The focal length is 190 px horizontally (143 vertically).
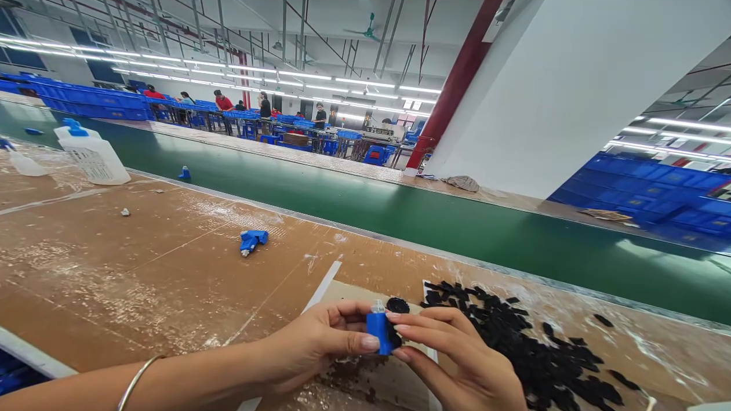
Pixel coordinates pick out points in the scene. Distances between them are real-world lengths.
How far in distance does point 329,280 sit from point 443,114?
2.15m

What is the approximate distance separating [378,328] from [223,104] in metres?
7.29

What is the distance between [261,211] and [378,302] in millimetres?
439

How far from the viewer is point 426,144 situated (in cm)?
191.8

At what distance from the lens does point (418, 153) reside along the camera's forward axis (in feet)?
6.37

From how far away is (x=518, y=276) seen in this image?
1.524 feet

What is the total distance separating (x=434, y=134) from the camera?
1.90 m

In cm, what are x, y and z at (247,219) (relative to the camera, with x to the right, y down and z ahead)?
(-29.9, 4.6, 43.8)

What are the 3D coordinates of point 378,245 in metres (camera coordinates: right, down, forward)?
(0.029, 0.126, 0.446)

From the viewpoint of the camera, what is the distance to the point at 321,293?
0.29 metres

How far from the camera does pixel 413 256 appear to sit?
0.44 m

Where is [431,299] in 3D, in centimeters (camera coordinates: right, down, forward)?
(11.2, 21.5, 33.0)

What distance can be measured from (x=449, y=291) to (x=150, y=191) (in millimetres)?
811

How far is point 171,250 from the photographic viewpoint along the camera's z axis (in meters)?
0.30

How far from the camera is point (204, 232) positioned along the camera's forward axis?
36.2 cm

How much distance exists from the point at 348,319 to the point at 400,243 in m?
0.30

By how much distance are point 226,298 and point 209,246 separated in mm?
152

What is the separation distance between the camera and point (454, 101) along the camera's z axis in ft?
5.98
